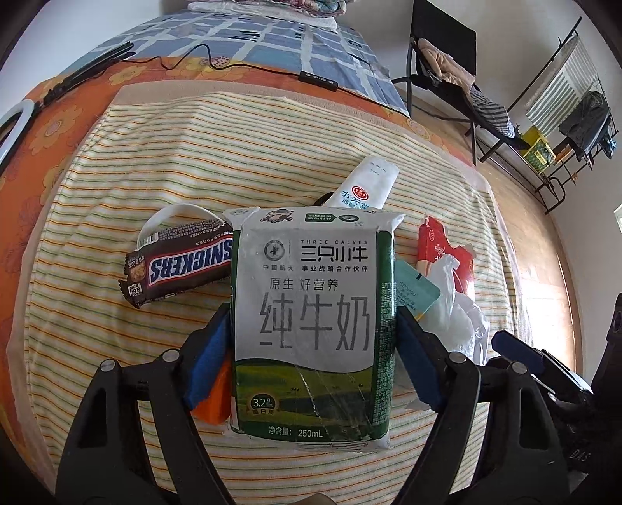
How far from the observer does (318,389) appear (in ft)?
0.297

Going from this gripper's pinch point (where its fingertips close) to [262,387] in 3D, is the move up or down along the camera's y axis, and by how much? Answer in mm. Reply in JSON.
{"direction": "down", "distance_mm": 28}

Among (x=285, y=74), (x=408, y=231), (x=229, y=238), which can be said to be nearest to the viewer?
(x=229, y=238)

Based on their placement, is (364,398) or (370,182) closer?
(364,398)

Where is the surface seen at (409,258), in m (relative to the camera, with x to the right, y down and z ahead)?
(0.089, 0.012, 0.207)

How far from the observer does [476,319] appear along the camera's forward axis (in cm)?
14.7

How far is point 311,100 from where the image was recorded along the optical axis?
0.865ft

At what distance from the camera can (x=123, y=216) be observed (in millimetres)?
137

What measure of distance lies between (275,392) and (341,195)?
5.44 inches

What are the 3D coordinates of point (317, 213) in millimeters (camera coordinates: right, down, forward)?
(2, -15, 111)

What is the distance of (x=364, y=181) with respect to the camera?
194mm

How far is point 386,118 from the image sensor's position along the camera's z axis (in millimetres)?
363

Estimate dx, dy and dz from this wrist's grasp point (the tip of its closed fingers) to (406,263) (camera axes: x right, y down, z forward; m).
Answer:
(0.060, -0.023, 0.013)

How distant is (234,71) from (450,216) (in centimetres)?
38.0

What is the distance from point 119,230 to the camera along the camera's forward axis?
132mm

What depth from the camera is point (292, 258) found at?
0.100 metres

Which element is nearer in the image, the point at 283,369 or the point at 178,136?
the point at 283,369

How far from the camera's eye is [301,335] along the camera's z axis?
3.72 inches

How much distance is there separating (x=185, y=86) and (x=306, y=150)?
0.185 metres

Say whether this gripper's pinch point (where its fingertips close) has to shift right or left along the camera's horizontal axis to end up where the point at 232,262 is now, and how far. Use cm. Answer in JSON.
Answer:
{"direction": "left", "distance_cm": 3.5}

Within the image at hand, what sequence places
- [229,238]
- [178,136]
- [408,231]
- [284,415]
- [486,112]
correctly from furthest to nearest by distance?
[486,112] → [408,231] → [178,136] → [229,238] → [284,415]

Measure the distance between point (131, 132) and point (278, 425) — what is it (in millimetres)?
269

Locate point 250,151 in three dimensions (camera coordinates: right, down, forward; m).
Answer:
(-0.055, -0.084, 0.198)

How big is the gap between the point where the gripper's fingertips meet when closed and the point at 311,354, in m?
0.039

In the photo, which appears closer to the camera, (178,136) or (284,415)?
(284,415)

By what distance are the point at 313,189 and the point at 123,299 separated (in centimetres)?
17.2

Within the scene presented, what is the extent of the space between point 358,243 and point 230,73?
35.2 cm
